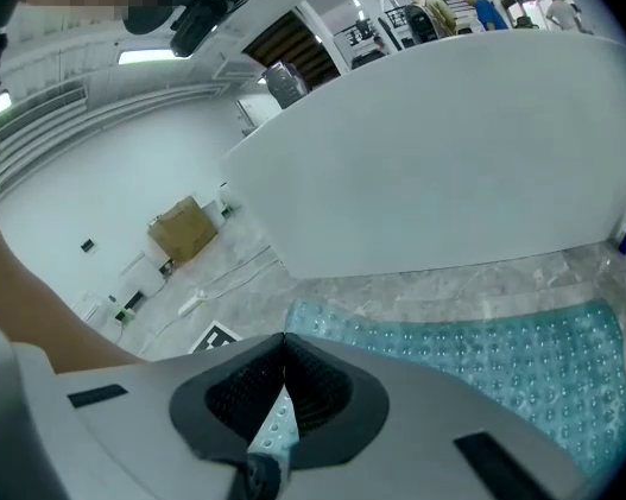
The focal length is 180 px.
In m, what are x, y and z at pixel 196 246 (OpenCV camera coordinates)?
(-1.509, -0.046, 2.033)

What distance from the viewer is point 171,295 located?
4.485 feet

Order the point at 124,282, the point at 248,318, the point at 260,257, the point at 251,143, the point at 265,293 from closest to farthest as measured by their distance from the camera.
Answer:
the point at 251,143
the point at 248,318
the point at 265,293
the point at 260,257
the point at 124,282

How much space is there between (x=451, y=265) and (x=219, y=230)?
2645 millimetres

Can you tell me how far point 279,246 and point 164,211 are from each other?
9.301 ft

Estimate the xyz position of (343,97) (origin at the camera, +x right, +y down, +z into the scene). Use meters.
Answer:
(0.074, -0.316, 0.310)

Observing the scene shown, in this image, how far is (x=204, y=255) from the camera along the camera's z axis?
178.1cm

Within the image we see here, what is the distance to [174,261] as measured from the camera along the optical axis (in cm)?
233.9

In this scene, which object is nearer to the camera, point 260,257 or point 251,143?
point 251,143

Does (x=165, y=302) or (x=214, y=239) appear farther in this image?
(x=214, y=239)

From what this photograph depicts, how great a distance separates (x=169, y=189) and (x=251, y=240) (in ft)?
7.535

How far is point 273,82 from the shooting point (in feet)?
8.392

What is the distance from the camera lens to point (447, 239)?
44.9 cm

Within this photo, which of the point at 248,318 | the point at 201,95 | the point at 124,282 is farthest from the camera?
the point at 201,95

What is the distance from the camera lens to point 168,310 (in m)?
1.142

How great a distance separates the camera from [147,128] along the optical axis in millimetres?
1947

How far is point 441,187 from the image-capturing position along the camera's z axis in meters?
0.370

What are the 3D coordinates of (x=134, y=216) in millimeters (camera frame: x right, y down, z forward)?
(-2643, -509, 1886)

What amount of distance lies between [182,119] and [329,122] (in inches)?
159.08

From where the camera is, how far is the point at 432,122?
0.955 feet

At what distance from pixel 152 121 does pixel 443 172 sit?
4.095 meters

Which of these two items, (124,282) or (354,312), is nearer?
(354,312)

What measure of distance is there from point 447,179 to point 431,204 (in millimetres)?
71
